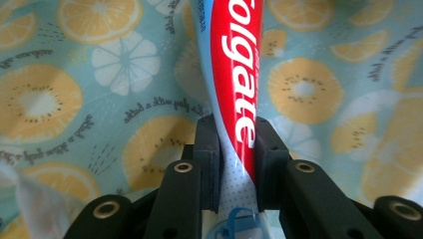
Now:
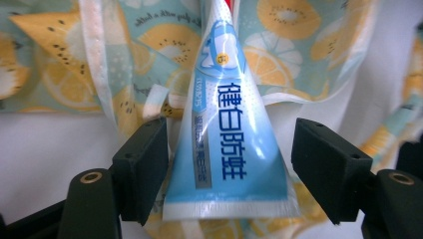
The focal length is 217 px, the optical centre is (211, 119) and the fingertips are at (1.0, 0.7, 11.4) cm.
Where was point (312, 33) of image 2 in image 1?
[333, 112]
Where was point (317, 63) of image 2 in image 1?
[340, 158]
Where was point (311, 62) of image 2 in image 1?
[332, 155]
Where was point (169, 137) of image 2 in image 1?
out of view
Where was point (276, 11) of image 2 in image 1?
[291, 84]
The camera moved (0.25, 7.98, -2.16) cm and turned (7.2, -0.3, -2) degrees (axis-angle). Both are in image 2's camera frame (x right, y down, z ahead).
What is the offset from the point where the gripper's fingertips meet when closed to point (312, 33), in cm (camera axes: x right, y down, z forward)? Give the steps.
Same point in image 1: (333, 112)
Lens distortion: small
With the camera's turn undone = (333, 112) rotated by (-7.2, 0.3, 2) degrees = (335, 144)
Parallax in y = 144 - 33 = 111 px
Pixels from centre = 144 - 119 = 25 px
Depth = (focal length * move down - pixels from centre * move ahead) / parallax = (217 * 7.98 - 25 * (-2.16)) / 111 = (1731.66 - (-54)) / 111 = 1785.66 / 111 = 16.1 cm
Right of the camera = (x - centre x) * depth / focal length = (312 - 211) * 16.1 / 217 = 7.5 cm
Down from the camera = (y - centre y) * depth / focal length = (33 - 119) * 16.1 / 217 = -6.4 cm
Offset = (right, down, depth) - fingertips = (7.5, -6.4, 16.1) - (1.0, 0.7, 11.4) = (6.5, -7.1, 4.7) cm
Is that point where the fingertips would close? no
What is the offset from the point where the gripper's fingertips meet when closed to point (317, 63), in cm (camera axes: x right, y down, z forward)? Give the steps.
Same point in image 1: (340, 158)
Lens distortion: small
With the camera's turn undone = (340, 158) rotated by (-7.2, 0.3, 2) degrees = (344, 192)
Parallax in y = 192 - 63 = 129 px
Pixels from centre = 192 - 119 = 73 px
Depth = (focal length * move down - pixels from centre * move ahead) / parallax = (217 * 7.98 - 73 * (-2.16)) / 129 = (1731.66 - (-157.68)) / 129 = 1889.34 / 129 = 14.6 cm
Right of the camera = (x - centre x) * depth / focal length = (317 - 211) * 14.6 / 217 = 7.1 cm
Down from the camera = (y - centre y) * depth / focal length = (63 - 119) * 14.6 / 217 = -3.8 cm
Offset = (right, down, depth) - fingertips = (7.1, -3.8, 14.6) - (1.0, 0.7, 11.4) = (6.1, -4.5, 3.2) cm
Is that point where the fingertips would close? no
